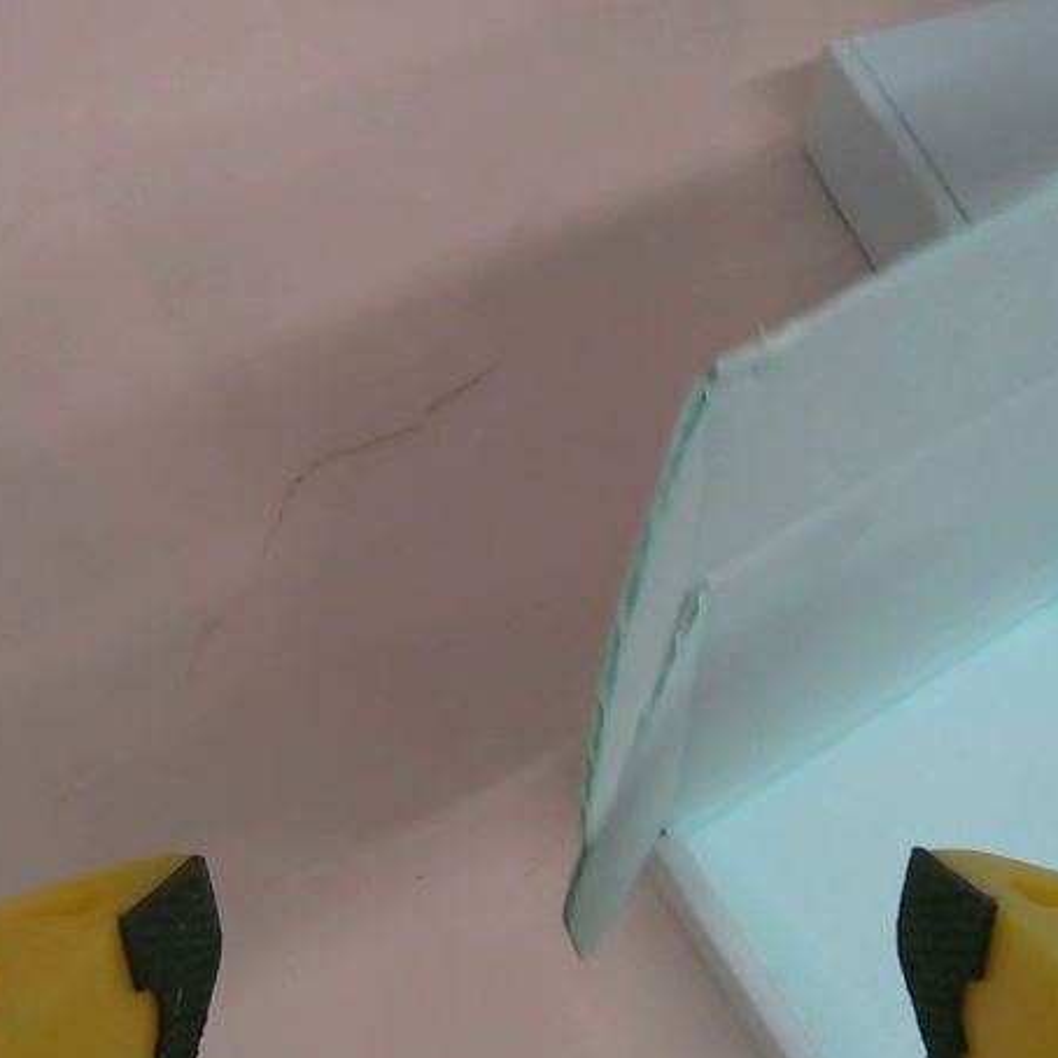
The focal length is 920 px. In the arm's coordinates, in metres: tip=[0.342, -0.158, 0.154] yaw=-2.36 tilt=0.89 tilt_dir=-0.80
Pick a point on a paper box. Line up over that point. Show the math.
Paper box: at (924, 618)
Going straight down, the gripper lands at: (553, 949)
Error right in the image ≈ 0.075 m
Error up in the image ≈ 0.060 m
Image right, in the arm's axes = (cos(yaw), sin(yaw)) = (cos(-2.36), sin(-2.36)) = (-0.710, -0.704)
Image up, in the arm's axes = (-sin(yaw), cos(yaw)) = (0.704, -0.710)
Move = error right * image right + error up * image up = 0.075 * (-0.710, -0.704) + 0.060 * (0.704, -0.710) = (-0.011, -0.095) m
New position = tip + move = (0.342, -0.158) + (-0.011, -0.095) = (0.331, -0.253) m
Length of the move = sqrt((-0.011)^2 + (-0.095)^2) = 0.096 m
Already lined up (within 0.02 m)? 0.096 >= 0.02, so no
